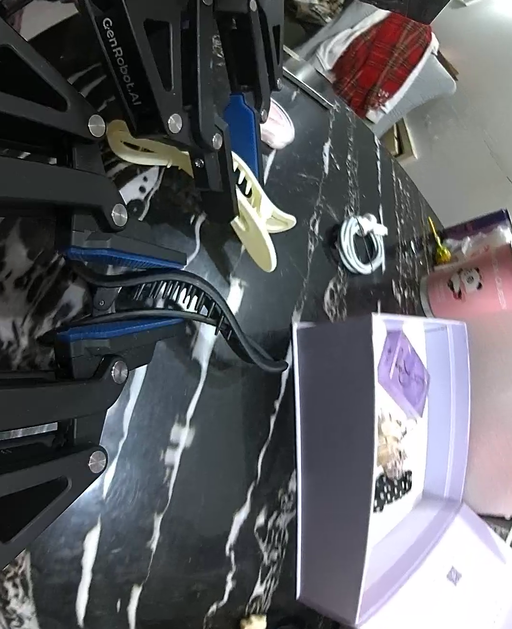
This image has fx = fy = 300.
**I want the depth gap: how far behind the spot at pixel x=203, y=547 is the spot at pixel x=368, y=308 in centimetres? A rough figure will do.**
Around 12 centimetres

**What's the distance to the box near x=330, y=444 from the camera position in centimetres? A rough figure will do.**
Around 16 centimetres

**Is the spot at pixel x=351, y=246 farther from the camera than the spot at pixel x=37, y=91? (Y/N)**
Y

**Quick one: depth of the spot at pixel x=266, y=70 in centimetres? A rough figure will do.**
Around 12 centimetres

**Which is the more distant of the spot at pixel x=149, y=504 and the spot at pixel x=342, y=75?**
The spot at pixel x=342, y=75

